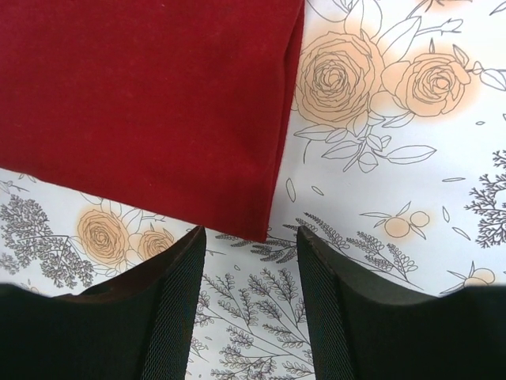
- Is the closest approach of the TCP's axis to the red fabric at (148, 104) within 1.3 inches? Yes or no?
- no
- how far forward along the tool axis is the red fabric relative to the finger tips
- 2.2 inches more.
